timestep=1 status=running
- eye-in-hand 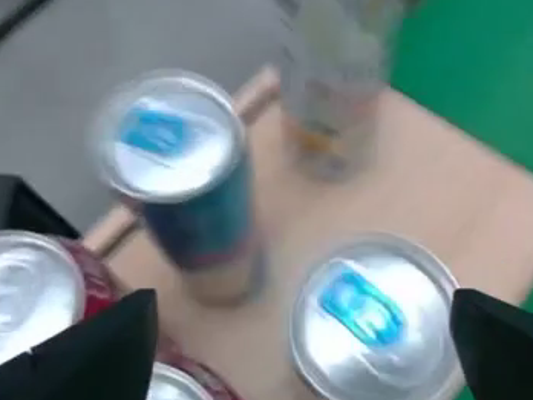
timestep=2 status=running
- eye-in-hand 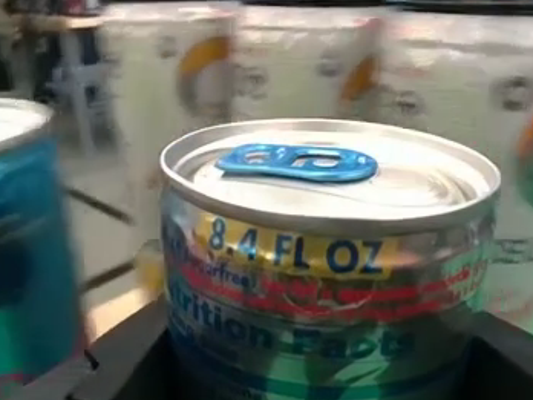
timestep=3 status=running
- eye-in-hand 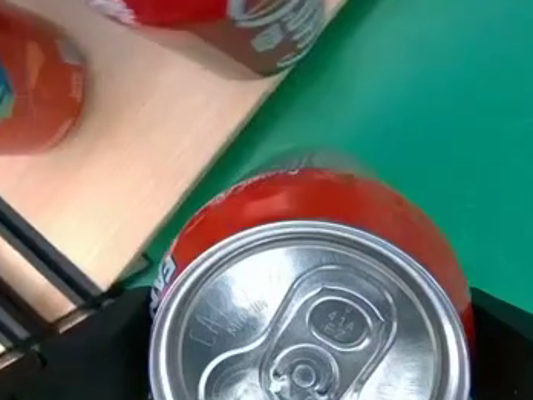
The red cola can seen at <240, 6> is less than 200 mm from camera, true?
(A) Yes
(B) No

A

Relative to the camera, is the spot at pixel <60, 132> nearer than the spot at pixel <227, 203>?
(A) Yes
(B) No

B

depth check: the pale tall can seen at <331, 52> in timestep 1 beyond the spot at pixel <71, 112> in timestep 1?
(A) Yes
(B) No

B

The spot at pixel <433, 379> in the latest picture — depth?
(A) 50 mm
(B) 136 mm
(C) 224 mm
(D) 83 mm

D

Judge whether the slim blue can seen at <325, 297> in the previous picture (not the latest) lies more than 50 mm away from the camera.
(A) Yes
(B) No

A

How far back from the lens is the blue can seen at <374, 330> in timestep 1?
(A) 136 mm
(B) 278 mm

A

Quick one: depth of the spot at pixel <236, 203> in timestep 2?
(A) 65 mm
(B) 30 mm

A

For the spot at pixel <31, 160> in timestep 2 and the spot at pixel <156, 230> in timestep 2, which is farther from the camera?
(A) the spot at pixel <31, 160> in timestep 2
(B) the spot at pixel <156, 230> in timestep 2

B

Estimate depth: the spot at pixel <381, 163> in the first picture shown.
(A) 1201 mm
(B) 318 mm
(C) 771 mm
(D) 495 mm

B

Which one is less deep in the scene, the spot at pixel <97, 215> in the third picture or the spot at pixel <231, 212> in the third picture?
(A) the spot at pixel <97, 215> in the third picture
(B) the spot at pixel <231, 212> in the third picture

B

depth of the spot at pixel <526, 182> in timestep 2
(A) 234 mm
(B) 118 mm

B

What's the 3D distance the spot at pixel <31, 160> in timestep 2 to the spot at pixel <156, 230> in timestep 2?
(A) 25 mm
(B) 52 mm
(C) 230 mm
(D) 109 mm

D

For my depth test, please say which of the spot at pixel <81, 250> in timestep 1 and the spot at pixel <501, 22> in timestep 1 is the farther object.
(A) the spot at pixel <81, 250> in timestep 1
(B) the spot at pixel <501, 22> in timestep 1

B

